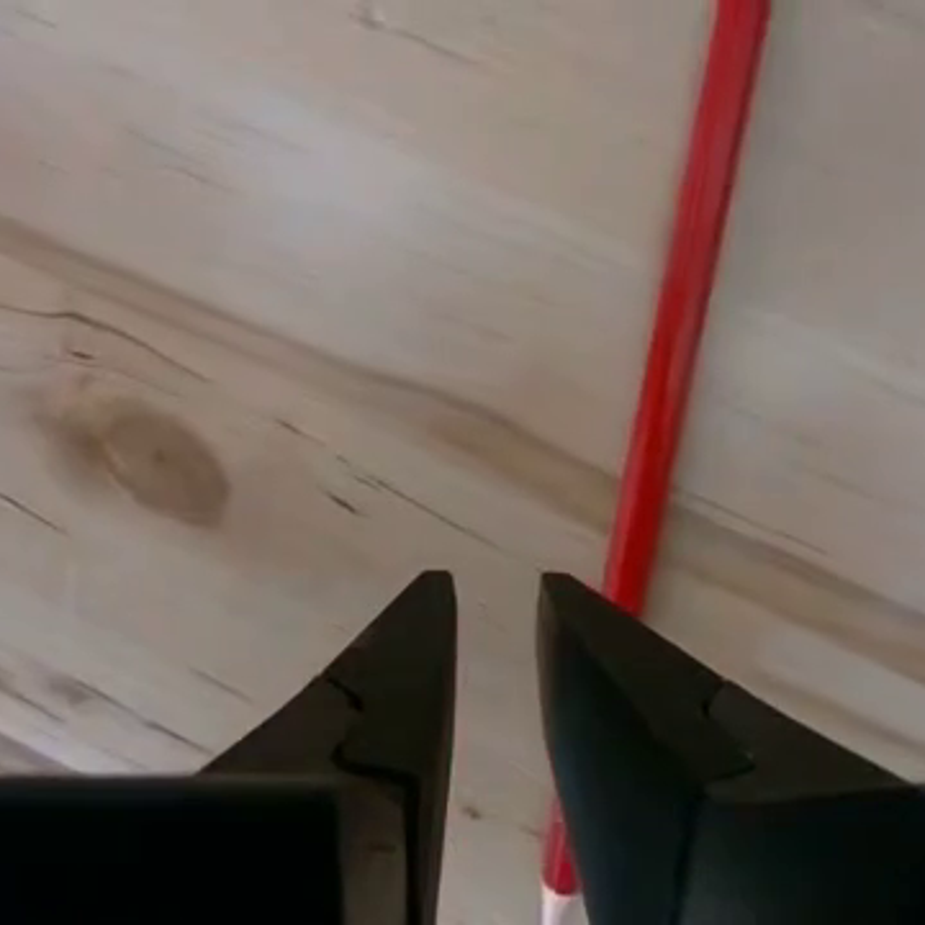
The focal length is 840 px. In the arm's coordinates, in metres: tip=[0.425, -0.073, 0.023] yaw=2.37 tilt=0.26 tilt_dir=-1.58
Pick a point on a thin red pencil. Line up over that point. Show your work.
Thin red pencil: pixel (679, 307)
Where the gripper would land: (528, 551)
Gap right in the picture ≈ 0.023 m
Gap up in the picture ≈ 0.041 m
Picture right, in the arm's axes = (cos(yaw), sin(yaw)) = (cos(2.37), sin(2.37)) = (-0.717, 0.697)
Picture up, in the arm's axes = (-sin(yaw), cos(yaw)) = (-0.697, -0.717)
Move = gap right × picture right + gap up × picture up = 0.023 × (-0.717, 0.697) + 0.041 × (-0.697, -0.717) = (-0.045, -0.013) m
New position = tip + move = (0.425, -0.073) + (-0.045, -0.013) = (0.380, -0.086) m
Length of the move = √((-0.045)² + (-0.013)²) = 0.047 m
Lined up to begin with (within 0.02 m)? 0.047 ≥ 0.02, so no
